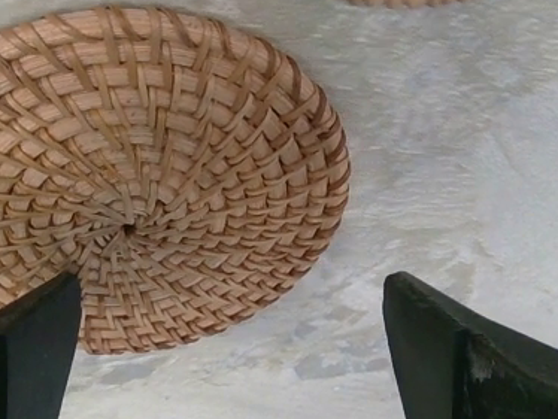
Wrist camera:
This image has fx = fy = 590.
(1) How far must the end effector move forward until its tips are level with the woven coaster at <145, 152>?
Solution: 1.0 centimeters along the approach axis.
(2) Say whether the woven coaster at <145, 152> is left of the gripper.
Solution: yes
